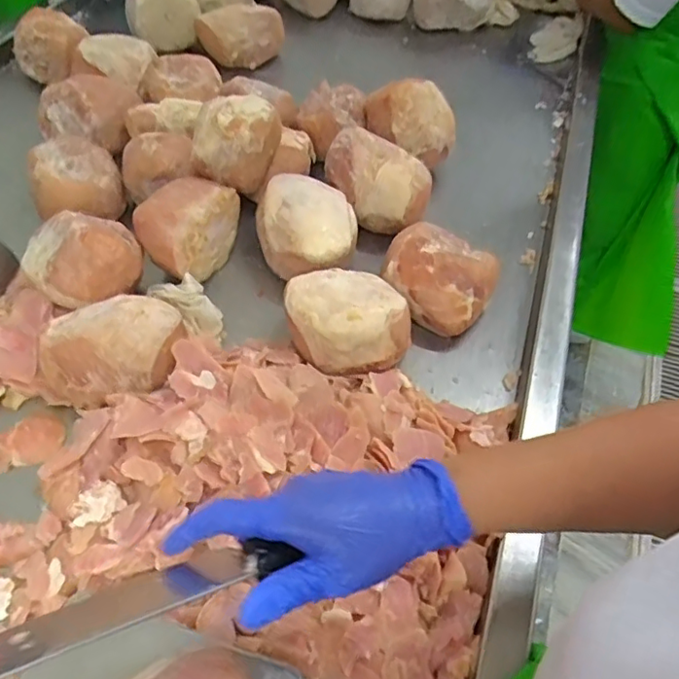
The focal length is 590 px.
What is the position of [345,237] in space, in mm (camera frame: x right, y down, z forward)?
(8, -127, 734)

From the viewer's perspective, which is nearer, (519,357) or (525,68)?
(519,357)

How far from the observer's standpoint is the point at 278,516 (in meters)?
0.337

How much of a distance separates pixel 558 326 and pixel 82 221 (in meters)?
0.563

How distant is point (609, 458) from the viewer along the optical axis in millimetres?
362

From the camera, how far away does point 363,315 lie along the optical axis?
2.053 ft

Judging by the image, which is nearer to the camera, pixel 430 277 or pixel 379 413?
pixel 379 413

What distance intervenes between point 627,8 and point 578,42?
124 mm

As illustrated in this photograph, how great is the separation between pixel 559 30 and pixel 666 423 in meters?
1.180

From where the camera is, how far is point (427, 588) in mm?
509

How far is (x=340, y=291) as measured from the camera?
2.162 ft

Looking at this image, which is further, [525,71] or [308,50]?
[308,50]

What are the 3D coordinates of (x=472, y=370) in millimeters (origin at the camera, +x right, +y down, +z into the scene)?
(154, 35, 682)

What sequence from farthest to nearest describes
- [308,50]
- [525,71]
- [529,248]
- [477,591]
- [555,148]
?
[308,50], [525,71], [555,148], [529,248], [477,591]

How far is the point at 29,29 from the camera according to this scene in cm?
102.2

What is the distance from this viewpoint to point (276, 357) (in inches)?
25.94

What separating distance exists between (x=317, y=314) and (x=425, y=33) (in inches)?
38.35

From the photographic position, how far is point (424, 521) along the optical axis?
1.104 ft

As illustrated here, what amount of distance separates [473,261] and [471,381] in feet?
0.466

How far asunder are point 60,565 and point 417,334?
449 millimetres

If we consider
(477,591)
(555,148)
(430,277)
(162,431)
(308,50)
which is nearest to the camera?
(477,591)

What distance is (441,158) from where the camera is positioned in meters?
0.913

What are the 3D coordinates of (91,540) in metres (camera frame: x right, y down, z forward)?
(-0.225, 0.182, 0.535)
